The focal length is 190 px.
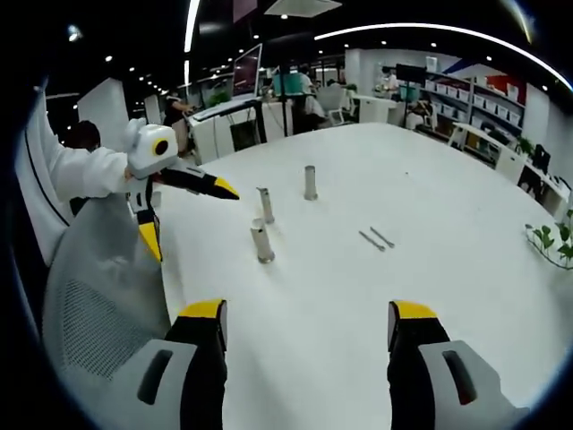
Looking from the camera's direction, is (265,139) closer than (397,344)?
No

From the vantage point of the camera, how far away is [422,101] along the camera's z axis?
10.128 feet

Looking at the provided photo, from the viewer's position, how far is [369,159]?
518 millimetres

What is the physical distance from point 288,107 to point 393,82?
10.305ft

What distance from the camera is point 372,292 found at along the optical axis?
0.21m

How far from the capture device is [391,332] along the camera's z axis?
11.0 centimetres

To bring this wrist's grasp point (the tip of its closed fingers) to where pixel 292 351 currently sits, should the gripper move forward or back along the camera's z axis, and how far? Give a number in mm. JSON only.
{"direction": "forward", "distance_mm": 38}

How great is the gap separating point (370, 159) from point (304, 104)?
2.15m

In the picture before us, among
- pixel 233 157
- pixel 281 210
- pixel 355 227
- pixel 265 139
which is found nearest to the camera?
pixel 355 227

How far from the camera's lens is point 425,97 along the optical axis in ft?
11.52

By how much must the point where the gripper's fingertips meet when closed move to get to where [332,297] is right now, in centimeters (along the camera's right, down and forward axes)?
(3.7, 3.2, 8.5)

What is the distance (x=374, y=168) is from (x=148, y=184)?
496 millimetres

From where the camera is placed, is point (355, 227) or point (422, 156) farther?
point (422, 156)

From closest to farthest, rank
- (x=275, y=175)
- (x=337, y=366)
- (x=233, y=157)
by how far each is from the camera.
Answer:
1. (x=337, y=366)
2. (x=275, y=175)
3. (x=233, y=157)

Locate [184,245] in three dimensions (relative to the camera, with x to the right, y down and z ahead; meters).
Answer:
(-0.199, 0.047, 0.290)

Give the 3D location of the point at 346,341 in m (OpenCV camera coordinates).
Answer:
(0.051, 0.130, 0.167)

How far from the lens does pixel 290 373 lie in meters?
0.14

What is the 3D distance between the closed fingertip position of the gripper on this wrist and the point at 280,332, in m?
0.09

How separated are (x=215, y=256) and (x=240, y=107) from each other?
24.09 inches

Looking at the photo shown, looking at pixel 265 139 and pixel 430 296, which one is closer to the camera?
pixel 430 296

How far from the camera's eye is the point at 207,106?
3.70 m

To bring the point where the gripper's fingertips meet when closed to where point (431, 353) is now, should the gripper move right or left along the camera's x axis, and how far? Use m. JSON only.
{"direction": "right", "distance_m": 0.069}

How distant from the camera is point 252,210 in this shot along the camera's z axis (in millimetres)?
355

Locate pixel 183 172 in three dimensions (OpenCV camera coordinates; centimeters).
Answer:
(-17.8, -7.3, 25.3)

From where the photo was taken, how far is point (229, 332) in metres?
0.18

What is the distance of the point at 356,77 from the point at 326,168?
17.783 ft

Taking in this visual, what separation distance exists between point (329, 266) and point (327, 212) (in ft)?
0.38
